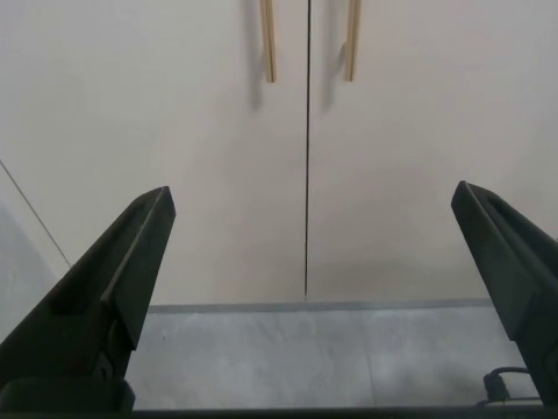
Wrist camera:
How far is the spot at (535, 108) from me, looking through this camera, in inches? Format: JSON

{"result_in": 16.4}

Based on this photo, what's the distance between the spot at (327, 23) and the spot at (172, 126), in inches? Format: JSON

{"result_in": 7.9}

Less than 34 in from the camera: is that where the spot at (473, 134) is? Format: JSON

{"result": true}

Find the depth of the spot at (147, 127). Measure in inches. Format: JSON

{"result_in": 17.3}

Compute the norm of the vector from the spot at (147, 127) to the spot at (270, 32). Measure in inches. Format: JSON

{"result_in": 7.2}

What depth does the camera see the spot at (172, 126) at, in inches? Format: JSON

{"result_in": 17.2}

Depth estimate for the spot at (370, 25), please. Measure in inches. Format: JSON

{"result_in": 14.0}

